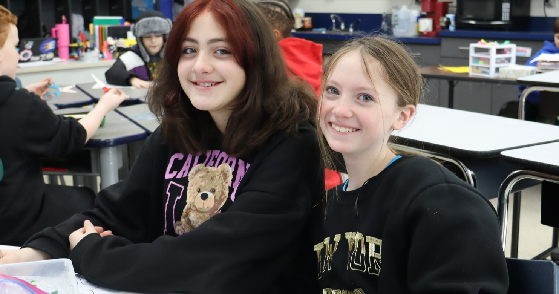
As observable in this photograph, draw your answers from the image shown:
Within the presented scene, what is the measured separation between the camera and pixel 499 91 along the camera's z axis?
520 cm

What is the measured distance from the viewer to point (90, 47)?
5812 mm

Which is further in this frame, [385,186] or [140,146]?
[140,146]

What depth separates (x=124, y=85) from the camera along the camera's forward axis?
11.9 ft

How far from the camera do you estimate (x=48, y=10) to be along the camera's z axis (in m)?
5.80

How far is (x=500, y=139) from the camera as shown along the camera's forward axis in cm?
183

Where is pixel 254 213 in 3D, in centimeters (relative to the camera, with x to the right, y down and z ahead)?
(-4, 12, 114)

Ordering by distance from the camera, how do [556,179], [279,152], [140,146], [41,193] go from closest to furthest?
[279,152] → [556,179] → [41,193] → [140,146]

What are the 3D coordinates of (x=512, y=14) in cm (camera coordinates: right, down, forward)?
(190, -108, 519)

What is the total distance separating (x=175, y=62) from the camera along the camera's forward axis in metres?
1.33

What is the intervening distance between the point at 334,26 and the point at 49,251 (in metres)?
5.72

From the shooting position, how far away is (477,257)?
33.7 inches

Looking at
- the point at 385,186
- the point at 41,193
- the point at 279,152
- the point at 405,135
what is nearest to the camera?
the point at 385,186

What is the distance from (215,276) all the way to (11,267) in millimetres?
323

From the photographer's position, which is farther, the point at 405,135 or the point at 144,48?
the point at 144,48

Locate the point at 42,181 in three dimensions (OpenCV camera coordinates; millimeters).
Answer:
(-823, 120, 2198)

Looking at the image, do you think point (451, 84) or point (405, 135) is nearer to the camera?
point (405, 135)

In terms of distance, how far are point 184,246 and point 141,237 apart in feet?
1.13

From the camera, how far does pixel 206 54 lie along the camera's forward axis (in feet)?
4.13

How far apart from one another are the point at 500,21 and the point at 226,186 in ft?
14.7

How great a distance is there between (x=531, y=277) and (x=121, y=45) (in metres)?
4.10

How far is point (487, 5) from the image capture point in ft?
17.0

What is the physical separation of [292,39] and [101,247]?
5.05 feet
